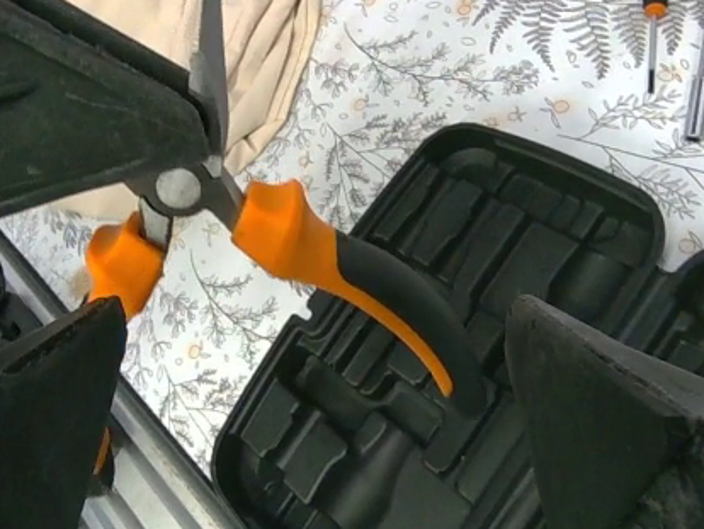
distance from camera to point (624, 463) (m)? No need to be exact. 0.09 m.
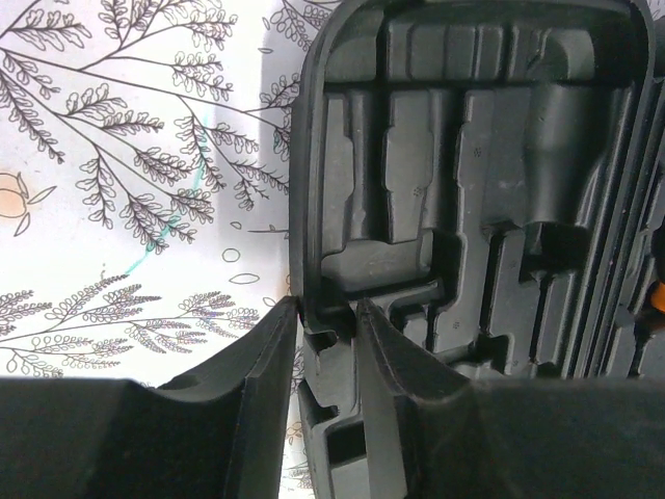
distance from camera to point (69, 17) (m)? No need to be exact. 0.11 m.
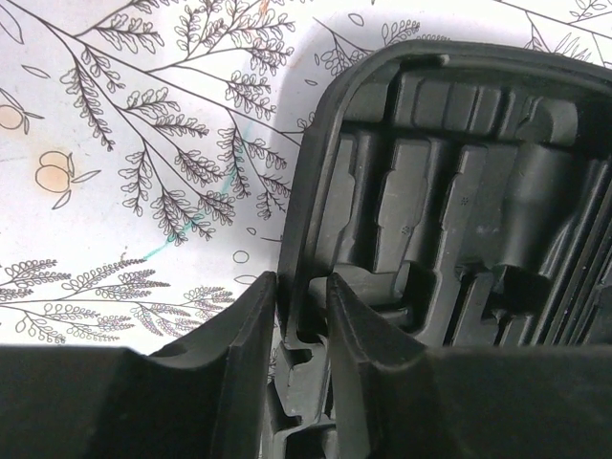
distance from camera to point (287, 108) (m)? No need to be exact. 0.13 m.
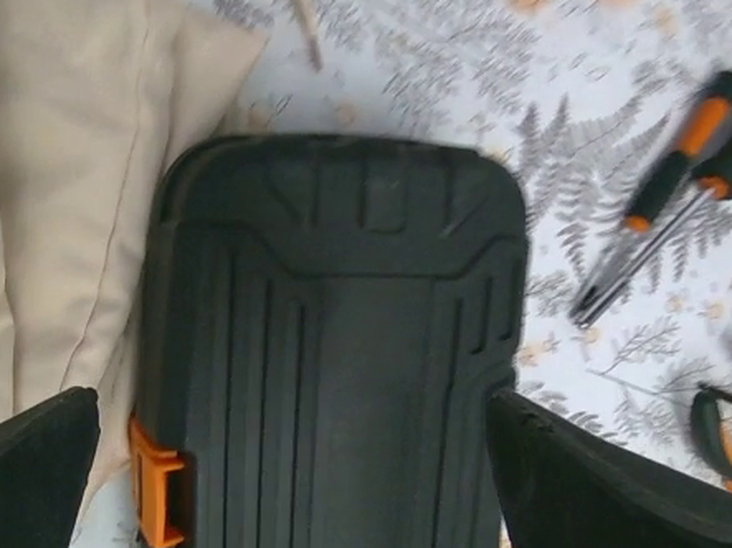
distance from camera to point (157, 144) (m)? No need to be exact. 0.22 m.
